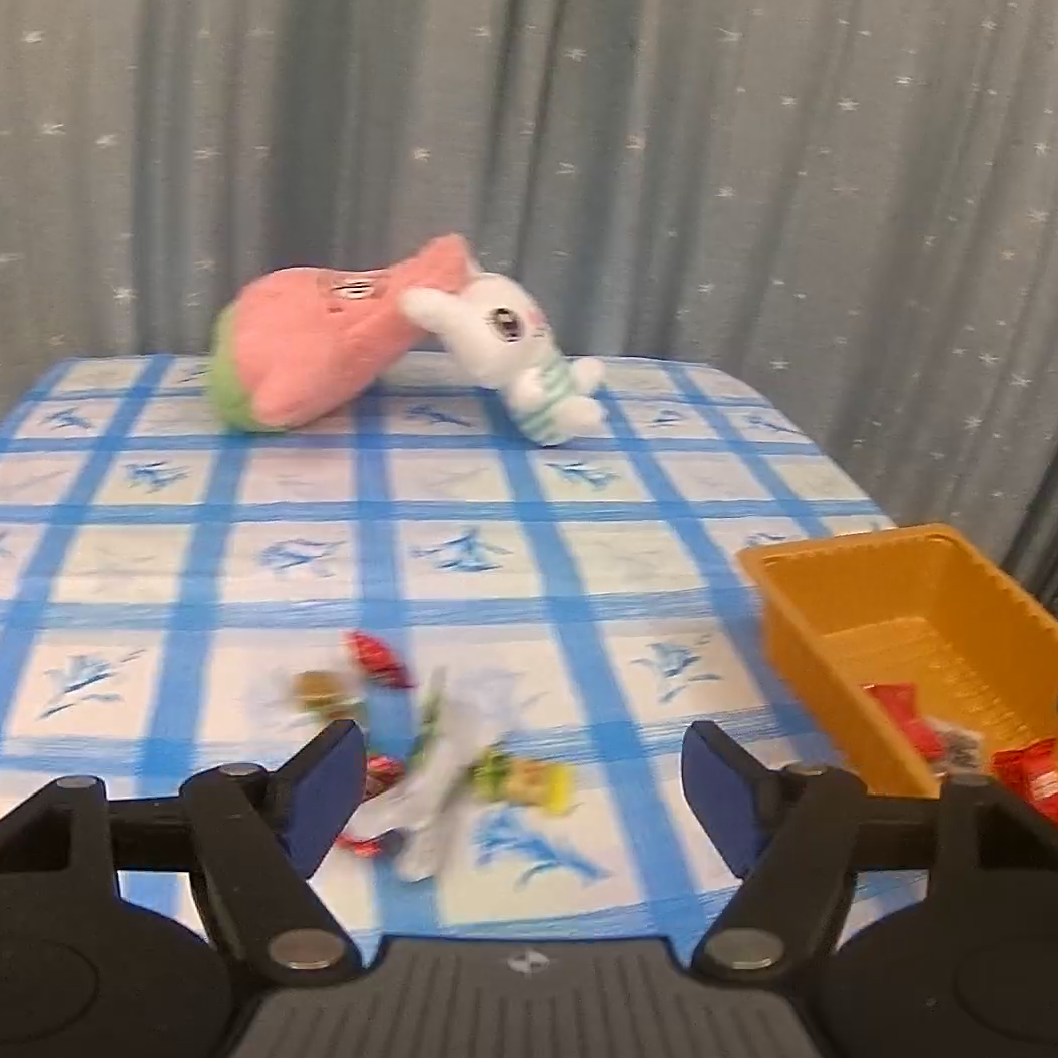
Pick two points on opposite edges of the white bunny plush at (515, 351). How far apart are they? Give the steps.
True size ≈ 15.8 cm
Edge pixels: (456, 292), (593, 428)
Size in pixels = √((593 - 456)² + (428 - 292)²) = 193 px
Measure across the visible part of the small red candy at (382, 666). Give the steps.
True size ≈ 4.4 cm
Edge pixels: (348, 631), (405, 689)
Size in pixels = √((405 - 348)² + (689 - 631)²) = 81 px
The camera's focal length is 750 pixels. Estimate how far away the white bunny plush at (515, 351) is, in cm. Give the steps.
Distance = focal length × true size / size in pixels = 750 × 15.8 / 193 = 61.4 cm
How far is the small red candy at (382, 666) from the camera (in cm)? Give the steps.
Distance = focal length × true size / size in pixels = 750 × 4.4 / 81 = 40.7 cm
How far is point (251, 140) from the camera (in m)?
0.67
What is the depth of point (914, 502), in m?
1.19
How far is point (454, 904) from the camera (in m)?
0.30
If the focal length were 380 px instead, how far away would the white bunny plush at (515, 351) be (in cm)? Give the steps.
Distance = focal length × true size / size in pixels = 380 × 15.8 / 193 = 31.1 cm
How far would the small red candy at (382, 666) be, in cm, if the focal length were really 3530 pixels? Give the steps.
Distance = focal length × true size / size in pixels = 3530 × 4.4 / 81 = 191.8 cm
